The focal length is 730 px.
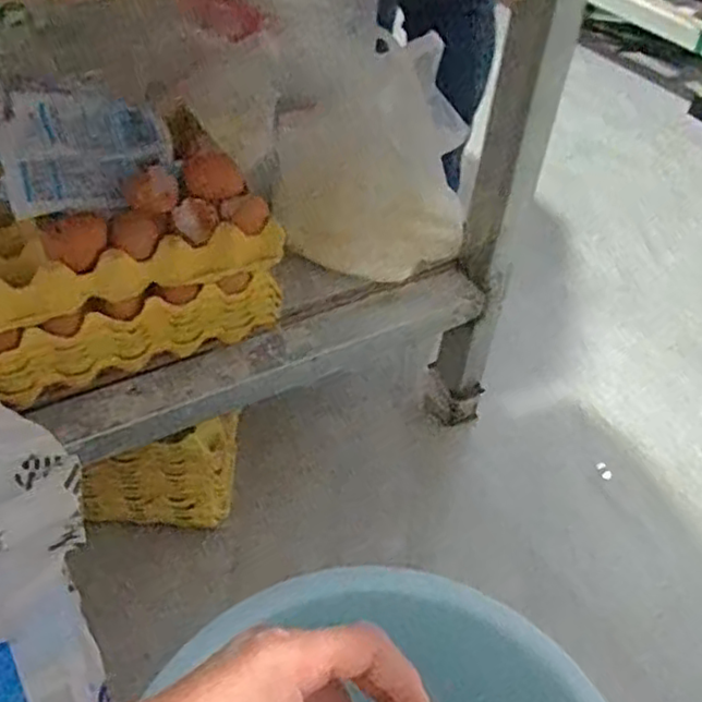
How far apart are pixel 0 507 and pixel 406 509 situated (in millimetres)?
563

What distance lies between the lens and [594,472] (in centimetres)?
96.9

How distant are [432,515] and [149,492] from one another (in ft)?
1.288

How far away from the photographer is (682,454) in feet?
3.282

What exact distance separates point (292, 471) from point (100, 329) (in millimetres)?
416

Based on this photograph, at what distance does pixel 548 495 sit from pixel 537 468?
0.041 meters

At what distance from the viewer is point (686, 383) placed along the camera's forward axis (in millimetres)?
1104

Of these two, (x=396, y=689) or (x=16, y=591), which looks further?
(x=16, y=591)

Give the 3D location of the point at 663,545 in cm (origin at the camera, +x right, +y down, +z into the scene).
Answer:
(38.6, 24.0, 90.0)

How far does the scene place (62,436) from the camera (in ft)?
2.162

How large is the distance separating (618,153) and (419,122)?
38.83 inches

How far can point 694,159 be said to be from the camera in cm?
166.7

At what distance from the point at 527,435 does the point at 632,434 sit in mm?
144

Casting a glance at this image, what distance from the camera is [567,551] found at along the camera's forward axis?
930 mm

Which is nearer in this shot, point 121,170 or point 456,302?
point 121,170

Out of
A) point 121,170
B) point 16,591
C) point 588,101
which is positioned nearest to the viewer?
point 16,591

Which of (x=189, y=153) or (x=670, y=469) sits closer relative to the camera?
(x=189, y=153)

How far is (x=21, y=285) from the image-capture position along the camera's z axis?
0.592 m

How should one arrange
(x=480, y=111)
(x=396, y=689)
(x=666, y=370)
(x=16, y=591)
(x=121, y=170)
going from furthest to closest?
(x=666, y=370), (x=480, y=111), (x=121, y=170), (x=16, y=591), (x=396, y=689)

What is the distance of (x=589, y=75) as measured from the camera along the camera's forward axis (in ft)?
6.002

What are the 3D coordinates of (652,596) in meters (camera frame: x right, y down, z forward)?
(0.357, 0.291, 0.864)

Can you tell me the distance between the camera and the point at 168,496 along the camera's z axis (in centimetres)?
79.6

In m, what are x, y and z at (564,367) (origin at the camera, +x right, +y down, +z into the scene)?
(0.317, 0.025, 1.086)
